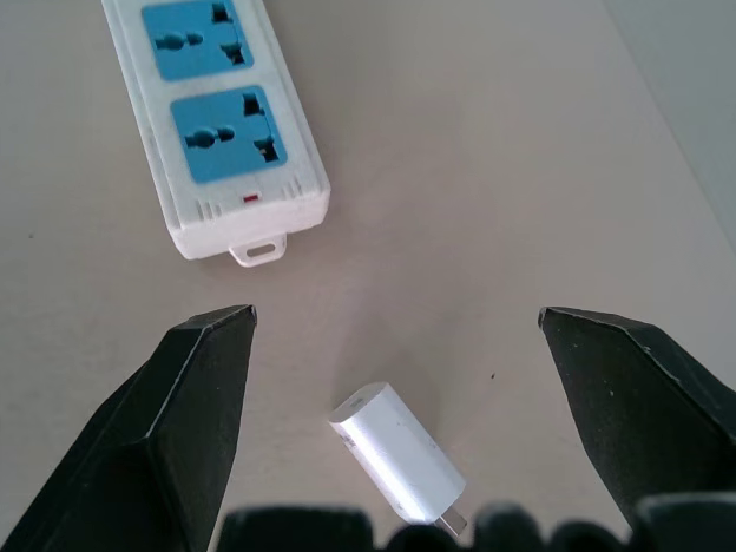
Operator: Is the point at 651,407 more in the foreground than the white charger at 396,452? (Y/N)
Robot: Y
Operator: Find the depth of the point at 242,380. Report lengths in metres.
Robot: roughly 0.097m
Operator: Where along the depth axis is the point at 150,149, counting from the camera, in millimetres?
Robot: roughly 152mm
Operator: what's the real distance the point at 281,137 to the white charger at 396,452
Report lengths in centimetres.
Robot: roughly 11.8cm
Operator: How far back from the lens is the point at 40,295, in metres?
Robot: roughly 0.170m
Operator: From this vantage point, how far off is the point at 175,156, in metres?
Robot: roughly 0.151m
